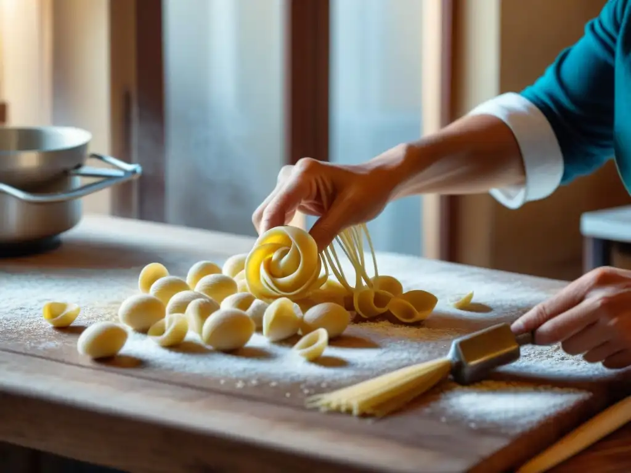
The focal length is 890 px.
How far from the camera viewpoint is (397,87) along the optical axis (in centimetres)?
275

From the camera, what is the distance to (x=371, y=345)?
3.32 ft

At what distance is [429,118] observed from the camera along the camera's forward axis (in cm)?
262

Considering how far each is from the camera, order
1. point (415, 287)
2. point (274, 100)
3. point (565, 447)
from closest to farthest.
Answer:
point (565, 447) → point (415, 287) → point (274, 100)

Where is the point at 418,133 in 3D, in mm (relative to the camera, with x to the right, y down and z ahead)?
(317, -317, 2736)

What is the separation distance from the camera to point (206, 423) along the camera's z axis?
2.55 ft

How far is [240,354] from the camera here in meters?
0.97

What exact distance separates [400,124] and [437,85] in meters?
0.21

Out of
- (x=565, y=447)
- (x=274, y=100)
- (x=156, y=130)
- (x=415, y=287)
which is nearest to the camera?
(x=565, y=447)

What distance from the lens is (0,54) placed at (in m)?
2.26

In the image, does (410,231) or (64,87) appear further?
(410,231)

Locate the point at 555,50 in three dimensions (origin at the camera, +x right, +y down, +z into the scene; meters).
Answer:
(0.73, -0.56, 2.70)

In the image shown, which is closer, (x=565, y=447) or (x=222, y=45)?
(x=565, y=447)

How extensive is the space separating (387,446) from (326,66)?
1744 millimetres

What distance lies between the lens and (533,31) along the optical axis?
8.57 ft

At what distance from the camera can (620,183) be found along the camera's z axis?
9.60 ft

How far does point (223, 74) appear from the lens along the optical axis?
2742 millimetres

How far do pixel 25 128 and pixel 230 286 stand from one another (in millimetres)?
677

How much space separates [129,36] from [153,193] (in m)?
0.40

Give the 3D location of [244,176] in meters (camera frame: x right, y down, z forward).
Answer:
(-0.22, -0.19, 2.77)

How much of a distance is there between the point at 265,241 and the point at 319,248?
0.23 feet

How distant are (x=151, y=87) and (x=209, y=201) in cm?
62

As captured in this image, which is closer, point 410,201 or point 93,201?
point 93,201
